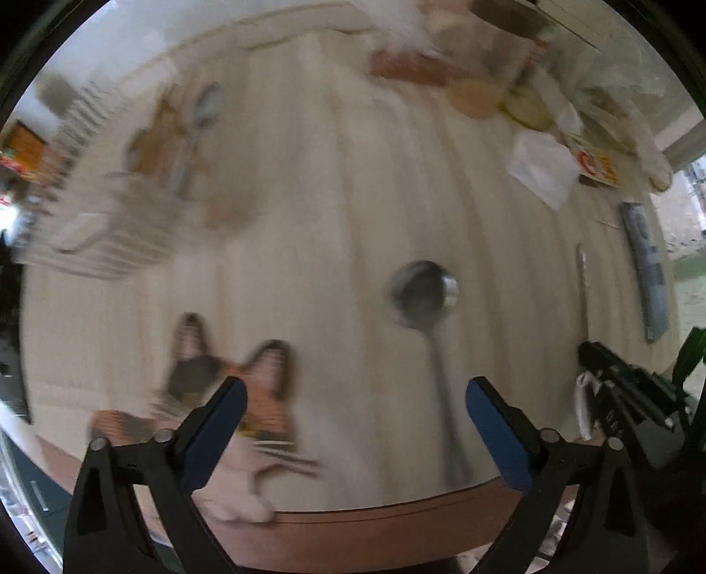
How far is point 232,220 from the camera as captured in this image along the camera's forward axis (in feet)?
0.545

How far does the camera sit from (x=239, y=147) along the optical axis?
174mm

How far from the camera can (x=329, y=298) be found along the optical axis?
16.0 cm

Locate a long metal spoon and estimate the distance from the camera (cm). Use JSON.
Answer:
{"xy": [423, 293], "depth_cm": 16.0}

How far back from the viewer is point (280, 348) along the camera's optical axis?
0.156 metres

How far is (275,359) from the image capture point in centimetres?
15.5

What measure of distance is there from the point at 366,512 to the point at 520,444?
0.135 meters

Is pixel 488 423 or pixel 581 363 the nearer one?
pixel 488 423

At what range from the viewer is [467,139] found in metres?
0.177

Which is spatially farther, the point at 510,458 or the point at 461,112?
the point at 461,112

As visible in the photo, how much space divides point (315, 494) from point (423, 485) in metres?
0.072

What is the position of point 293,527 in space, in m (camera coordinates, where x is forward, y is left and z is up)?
(0.139, 0.045, -0.162)

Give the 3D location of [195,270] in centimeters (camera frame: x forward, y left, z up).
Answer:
(16.2, 11.1, 2.0)

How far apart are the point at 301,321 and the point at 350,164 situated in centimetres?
11.2

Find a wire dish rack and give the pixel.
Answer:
[102, 212]

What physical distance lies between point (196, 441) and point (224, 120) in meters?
0.242

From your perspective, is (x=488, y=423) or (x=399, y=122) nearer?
(x=488, y=423)

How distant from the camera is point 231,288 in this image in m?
0.160

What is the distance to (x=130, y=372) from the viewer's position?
15.1cm
